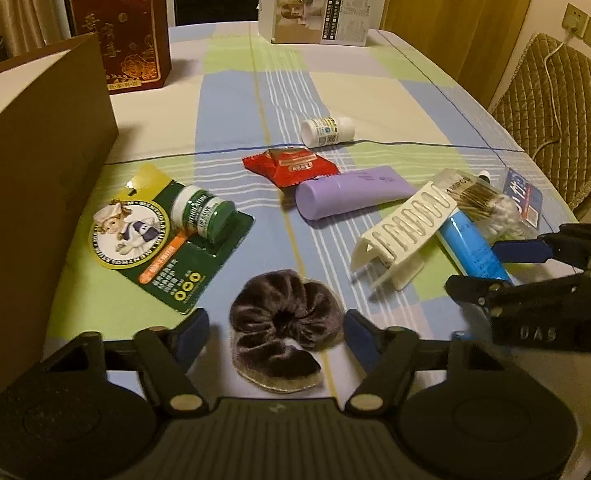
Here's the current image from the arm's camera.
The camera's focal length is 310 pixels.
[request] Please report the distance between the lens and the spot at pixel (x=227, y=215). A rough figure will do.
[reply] 20cm.
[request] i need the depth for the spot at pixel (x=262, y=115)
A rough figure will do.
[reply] 31cm.
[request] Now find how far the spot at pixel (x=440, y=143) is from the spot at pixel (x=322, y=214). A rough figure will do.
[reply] 21cm.
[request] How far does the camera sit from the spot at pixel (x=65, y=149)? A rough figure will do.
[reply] 17cm.
